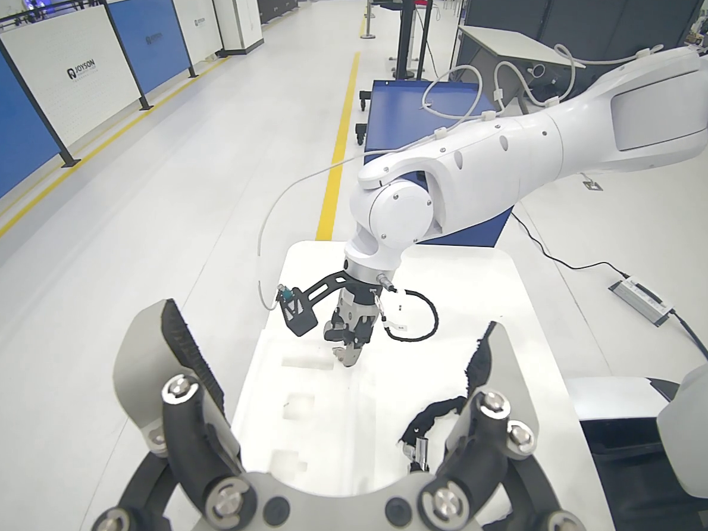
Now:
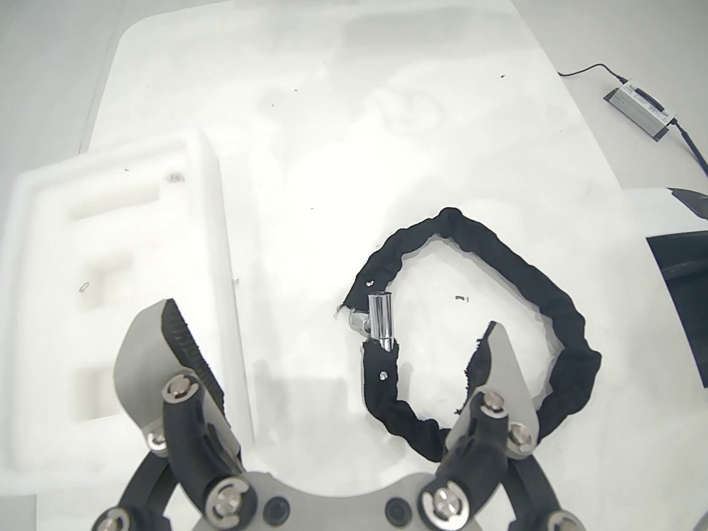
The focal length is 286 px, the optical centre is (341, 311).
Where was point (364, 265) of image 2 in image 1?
[413, 419]
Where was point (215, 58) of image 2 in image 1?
hidden
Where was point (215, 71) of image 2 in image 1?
hidden
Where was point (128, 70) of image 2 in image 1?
[291, 274]
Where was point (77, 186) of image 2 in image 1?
[270, 345]
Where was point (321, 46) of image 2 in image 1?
[399, 282]
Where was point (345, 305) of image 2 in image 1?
[401, 439]
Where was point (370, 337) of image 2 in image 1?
[414, 460]
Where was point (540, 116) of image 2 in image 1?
[521, 344]
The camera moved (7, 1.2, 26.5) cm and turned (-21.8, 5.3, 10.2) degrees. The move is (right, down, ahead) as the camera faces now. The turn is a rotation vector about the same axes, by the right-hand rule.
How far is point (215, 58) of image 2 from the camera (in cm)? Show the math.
Match in image 1: hidden, so can't triangulate
Depth by eye ≈ 36.5 cm
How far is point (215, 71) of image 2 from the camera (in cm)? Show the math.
Match in image 1: hidden, so can't triangulate
Depth by eye ≈ 35.7 cm
